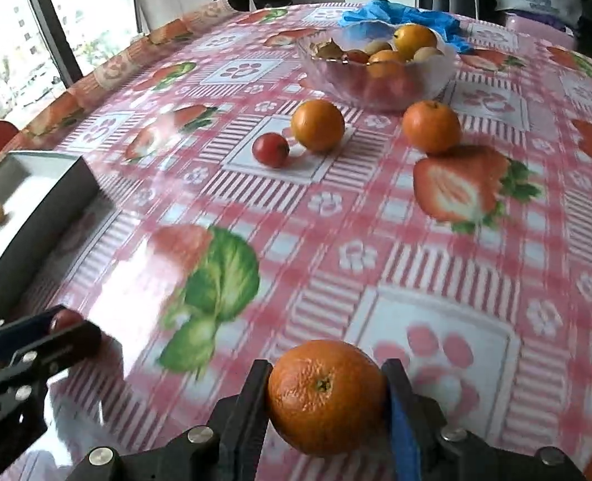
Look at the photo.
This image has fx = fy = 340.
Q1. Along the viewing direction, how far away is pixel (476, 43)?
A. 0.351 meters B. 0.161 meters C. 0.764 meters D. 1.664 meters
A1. A

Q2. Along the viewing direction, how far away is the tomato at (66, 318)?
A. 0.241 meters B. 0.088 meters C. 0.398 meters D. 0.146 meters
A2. D

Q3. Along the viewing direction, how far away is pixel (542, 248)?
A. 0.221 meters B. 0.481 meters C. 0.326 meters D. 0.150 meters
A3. D

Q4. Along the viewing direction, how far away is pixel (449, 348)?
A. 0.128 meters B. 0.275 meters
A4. A

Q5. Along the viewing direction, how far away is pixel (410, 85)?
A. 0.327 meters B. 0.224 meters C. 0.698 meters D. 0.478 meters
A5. B

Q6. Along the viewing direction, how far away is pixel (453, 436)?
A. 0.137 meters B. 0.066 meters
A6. B

